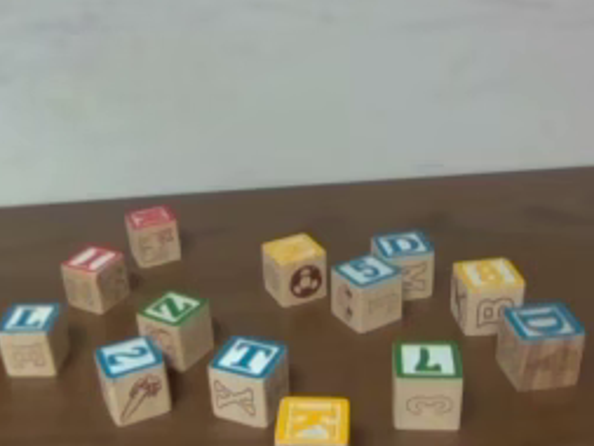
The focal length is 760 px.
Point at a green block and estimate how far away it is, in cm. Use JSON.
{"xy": [421, 357], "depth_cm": 35.0}
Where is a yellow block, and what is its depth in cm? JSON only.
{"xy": [311, 416], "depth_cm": 32.4}
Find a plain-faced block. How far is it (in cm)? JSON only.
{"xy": [541, 334], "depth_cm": 35.4}
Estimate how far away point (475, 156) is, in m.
0.59
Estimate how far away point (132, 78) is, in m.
0.58
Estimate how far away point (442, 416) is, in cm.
34.8
